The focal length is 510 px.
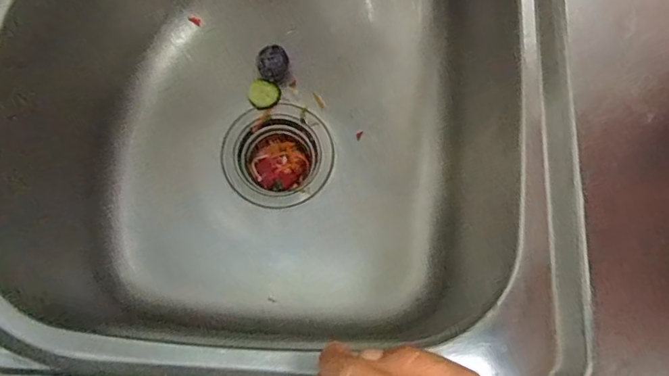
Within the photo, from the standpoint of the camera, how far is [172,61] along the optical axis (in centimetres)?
52.6

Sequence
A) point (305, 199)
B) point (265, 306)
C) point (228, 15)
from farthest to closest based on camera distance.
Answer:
1. point (228, 15)
2. point (305, 199)
3. point (265, 306)

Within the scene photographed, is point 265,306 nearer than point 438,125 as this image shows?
Yes

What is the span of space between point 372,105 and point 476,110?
0.108 m

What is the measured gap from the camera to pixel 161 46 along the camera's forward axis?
1.727 ft

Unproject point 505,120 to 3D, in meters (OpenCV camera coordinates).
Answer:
(0.174, -0.069, 0.512)

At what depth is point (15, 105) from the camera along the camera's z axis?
45.0 cm

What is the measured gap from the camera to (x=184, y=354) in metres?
0.282

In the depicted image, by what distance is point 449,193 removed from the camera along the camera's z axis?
493mm

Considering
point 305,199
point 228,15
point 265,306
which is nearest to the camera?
point 265,306

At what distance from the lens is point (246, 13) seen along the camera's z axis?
0.563 metres

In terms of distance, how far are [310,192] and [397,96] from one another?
0.467 ft

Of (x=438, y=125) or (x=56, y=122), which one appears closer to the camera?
(x=56, y=122)

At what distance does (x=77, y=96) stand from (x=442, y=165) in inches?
14.22

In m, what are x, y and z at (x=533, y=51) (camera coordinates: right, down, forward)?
(0.141, -0.096, 0.357)

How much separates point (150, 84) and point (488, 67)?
35.4cm

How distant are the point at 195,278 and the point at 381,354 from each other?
244mm

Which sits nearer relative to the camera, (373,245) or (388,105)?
(373,245)

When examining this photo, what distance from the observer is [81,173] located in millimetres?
459

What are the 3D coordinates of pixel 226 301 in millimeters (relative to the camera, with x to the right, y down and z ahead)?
(-97, 101, 450)

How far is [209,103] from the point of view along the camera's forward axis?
0.519m

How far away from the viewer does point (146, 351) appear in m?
0.282

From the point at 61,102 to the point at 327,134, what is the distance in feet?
0.832
